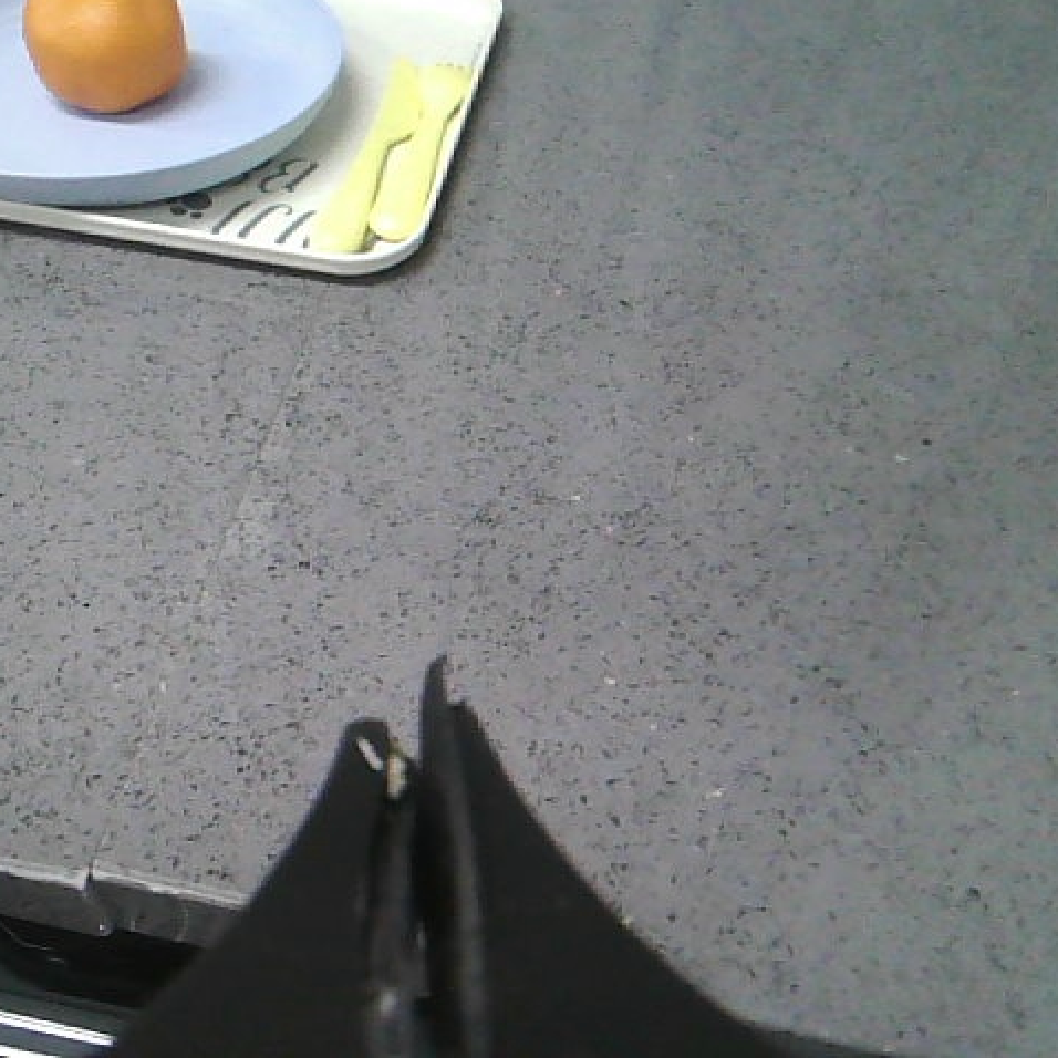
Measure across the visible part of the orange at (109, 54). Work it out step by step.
Physical size: about 7.0 cm
Edge pixels: (29, 54), (187, 54)
Size in the image = 187 - 29 = 158 px
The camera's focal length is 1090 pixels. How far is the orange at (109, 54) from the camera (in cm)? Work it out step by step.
Depth = focal length * physical size / size in the image = 1090 * 7.0 / 158 = 48.3 cm
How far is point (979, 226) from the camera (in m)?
0.49
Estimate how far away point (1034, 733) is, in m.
0.32
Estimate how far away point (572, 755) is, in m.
0.32
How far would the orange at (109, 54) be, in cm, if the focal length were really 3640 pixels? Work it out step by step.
Depth = focal length * physical size / size in the image = 3640 * 7.0 / 158 = 161.3 cm
